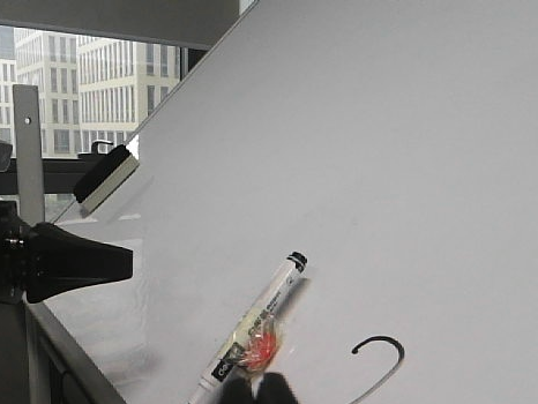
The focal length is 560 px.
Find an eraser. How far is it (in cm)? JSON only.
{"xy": [107, 179], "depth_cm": 85.9}
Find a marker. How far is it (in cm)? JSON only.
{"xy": [246, 335], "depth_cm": 39.2}
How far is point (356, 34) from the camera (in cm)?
64.8
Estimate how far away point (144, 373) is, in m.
0.49
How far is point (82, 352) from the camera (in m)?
0.58
